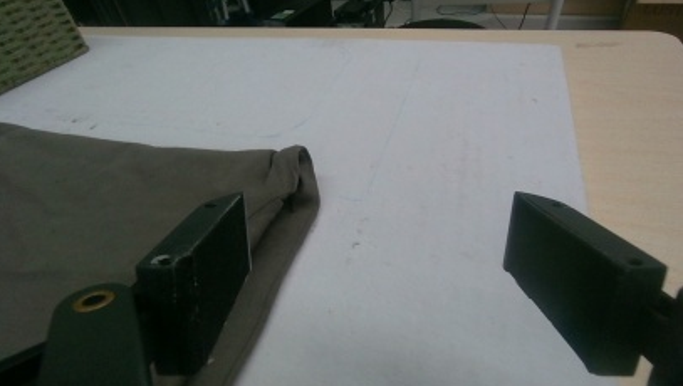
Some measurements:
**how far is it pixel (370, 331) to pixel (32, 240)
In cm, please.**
About 21.8cm, straight-line.

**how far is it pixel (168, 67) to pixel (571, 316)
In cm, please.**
About 45.9cm, straight-line.

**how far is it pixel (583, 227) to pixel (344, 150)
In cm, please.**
About 19.6cm, straight-line.

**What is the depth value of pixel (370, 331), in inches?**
That's 6.4in.

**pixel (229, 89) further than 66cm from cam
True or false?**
false

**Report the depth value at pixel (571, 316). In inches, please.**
The camera is 3.0in from pixel (571, 316).

